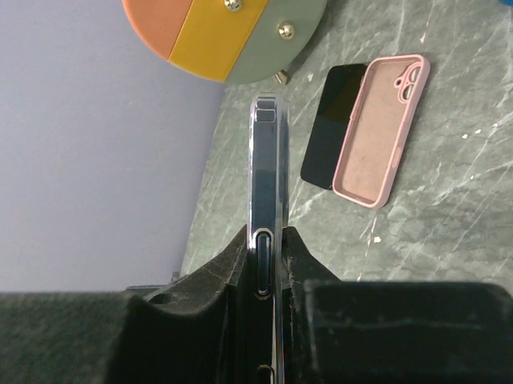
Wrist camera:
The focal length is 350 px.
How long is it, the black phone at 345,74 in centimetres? 14.7 cm
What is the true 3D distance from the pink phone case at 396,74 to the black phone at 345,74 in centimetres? 7.4 cm
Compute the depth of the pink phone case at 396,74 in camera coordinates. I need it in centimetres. 35.4 cm
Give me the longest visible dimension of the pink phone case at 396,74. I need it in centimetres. 15.3 cm
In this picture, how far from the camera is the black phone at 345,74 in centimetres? 41.3 cm
